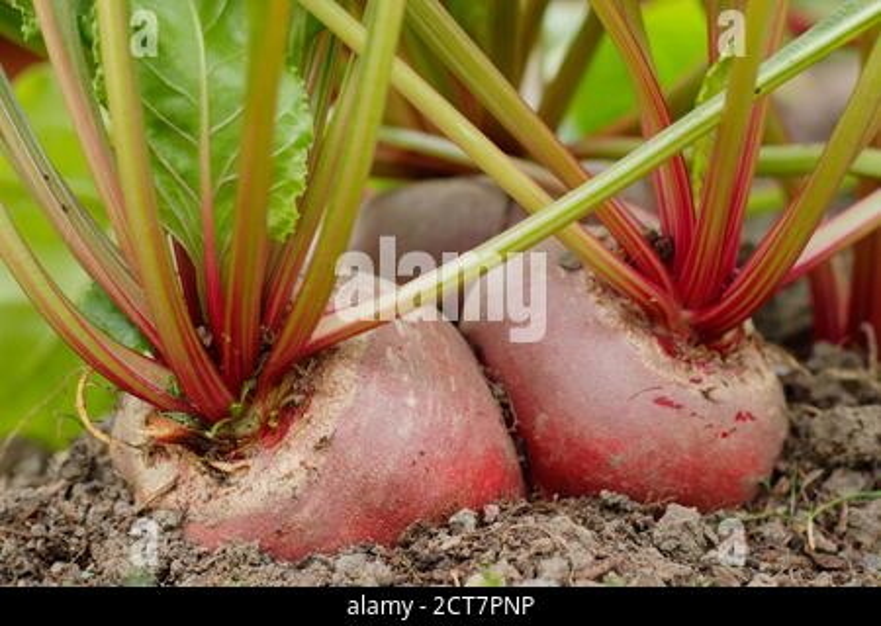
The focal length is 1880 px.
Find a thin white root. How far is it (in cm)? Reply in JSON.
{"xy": [85, 411], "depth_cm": 41.2}
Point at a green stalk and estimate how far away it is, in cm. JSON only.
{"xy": [312, 206], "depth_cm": 39.4}
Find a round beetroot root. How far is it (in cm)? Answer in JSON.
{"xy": [345, 450], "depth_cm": 40.3}
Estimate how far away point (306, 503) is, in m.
0.40
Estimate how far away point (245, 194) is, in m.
0.36
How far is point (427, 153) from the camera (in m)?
0.52
